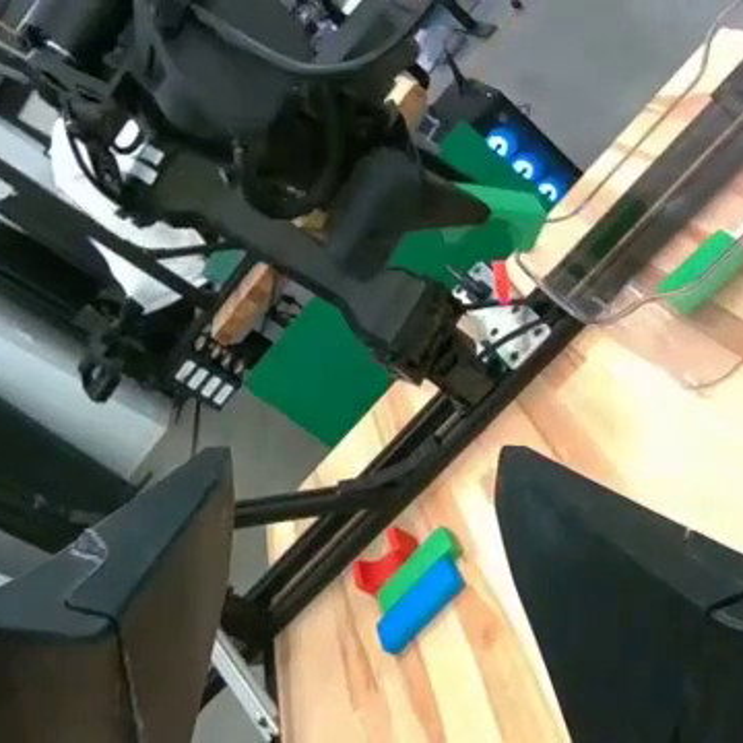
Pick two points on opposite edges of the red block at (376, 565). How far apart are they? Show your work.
Real size ≈ 6.8 cm
Endpoints: (357, 587), (406, 533)
Size in the image = √((406 − 357)² + (587 − 533)²) = 73 px
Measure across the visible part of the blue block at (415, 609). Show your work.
Real size ≈ 9.3 cm
Endpoints: (382, 643), (458, 567)
Size in the image = √((458 − 382)² + (643 − 567)²) = 107 px
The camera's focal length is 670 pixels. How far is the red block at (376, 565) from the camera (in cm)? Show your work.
Distance = focal length × real size / size in the image = 670 × 6.8 / 73 = 62.4 cm
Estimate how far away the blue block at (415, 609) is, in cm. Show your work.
Distance = focal length × real size / size in the image = 670 × 9.3 / 107 = 58.2 cm
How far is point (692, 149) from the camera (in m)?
0.583
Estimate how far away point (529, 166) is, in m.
1.940
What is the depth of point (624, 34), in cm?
252.4
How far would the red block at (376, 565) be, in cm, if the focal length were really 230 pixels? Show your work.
Distance = focal length × real size / size in the image = 230 × 6.8 / 73 = 21.4 cm
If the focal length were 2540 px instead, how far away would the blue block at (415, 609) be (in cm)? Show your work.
Distance = focal length × real size / size in the image = 2540 × 9.3 / 107 = 220.8 cm
